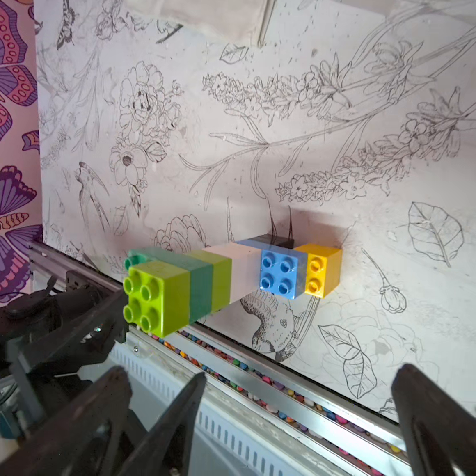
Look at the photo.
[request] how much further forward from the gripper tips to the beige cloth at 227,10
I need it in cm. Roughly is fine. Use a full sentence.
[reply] Along the gripper's pointing direction, the beige cloth at 227,10 lies ahead of the fingertips by 29 centimeters.
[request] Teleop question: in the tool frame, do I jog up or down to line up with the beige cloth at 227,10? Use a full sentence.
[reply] For pointing at the beige cloth at 227,10, the required vertical shift in the tool frame is up.
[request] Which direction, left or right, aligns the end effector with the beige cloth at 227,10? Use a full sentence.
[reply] To bring the tool in line with the beige cloth at 227,10, nudge it left.
